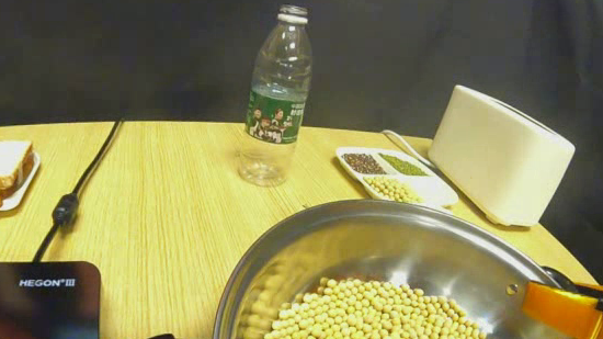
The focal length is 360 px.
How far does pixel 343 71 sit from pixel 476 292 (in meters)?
0.529

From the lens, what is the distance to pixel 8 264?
0.504 ft

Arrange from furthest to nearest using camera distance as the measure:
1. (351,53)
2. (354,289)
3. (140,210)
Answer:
1. (351,53)
2. (140,210)
3. (354,289)

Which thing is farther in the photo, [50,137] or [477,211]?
[477,211]

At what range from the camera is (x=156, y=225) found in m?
0.308

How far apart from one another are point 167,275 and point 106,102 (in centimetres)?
43.9

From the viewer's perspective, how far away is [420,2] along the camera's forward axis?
0.646 meters

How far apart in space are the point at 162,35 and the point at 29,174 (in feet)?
1.126

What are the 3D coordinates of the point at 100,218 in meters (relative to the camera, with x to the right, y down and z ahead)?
(-0.191, 0.052, 0.292)

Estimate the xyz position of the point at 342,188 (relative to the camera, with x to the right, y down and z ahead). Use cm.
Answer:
(5.5, 2.7, 46.6)

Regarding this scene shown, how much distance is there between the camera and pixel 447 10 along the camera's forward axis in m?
0.676

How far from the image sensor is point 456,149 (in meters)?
0.551

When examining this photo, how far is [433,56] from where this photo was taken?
728 mm

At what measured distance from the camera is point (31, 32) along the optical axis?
42.5 cm

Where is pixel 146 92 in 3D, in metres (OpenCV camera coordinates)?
(-0.261, -0.159, 0.557)

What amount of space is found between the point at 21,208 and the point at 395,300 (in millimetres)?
371

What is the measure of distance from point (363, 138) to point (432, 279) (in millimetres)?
424

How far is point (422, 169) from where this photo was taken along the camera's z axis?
546 mm

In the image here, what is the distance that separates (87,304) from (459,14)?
0.891 meters

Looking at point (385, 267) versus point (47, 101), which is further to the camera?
point (47, 101)

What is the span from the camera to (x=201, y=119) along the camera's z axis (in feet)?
2.031

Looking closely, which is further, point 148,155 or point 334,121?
point 334,121

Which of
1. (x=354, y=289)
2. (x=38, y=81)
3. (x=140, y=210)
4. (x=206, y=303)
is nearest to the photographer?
(x=206, y=303)
